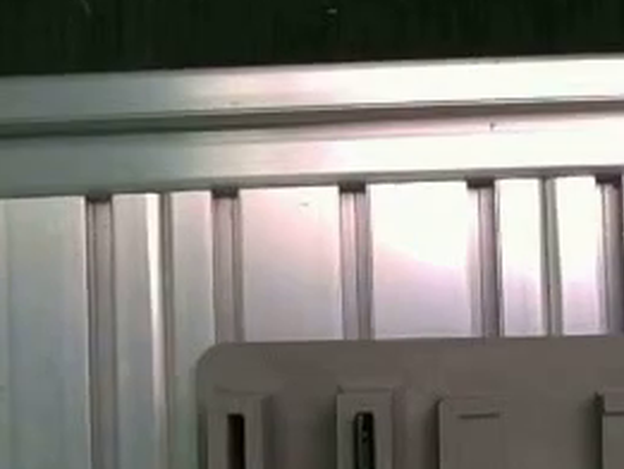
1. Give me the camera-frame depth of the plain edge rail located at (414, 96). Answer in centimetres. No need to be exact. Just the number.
29
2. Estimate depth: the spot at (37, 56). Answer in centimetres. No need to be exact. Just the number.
117
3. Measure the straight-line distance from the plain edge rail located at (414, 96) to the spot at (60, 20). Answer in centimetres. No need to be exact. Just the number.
96
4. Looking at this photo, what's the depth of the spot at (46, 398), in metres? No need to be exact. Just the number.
0.30
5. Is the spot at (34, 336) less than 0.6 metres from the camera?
Yes.
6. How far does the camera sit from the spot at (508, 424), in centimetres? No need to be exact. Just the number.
28
